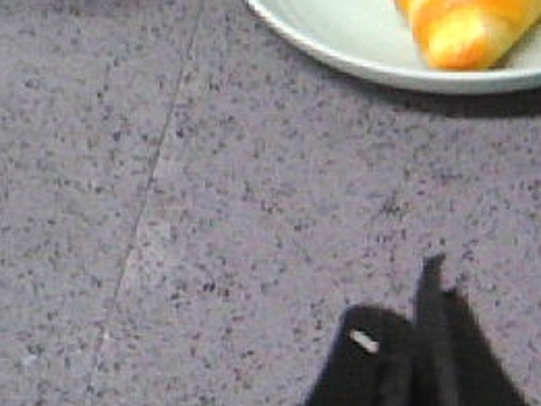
Question: What depth does the camera see the point at (425,336) at? I need it in cm.
Answer: 10.3 cm or so.

Question: Tell me the distance between the camera and the point at (417,104). I need it in cm.
Answer: Roughly 36.2 cm from the viewpoint.

Question: I'd like the distance from the camera to the point at (65,204). I need it in cm.
Answer: About 35.6 cm from the camera.

Question: What's nearer the camera in this picture, the point at (115,106) or the point at (164,338)?
Answer: That's the point at (164,338).

Question: So which is further, the point at (46,400) or the point at (483,361)?
Answer: The point at (46,400) is further away.

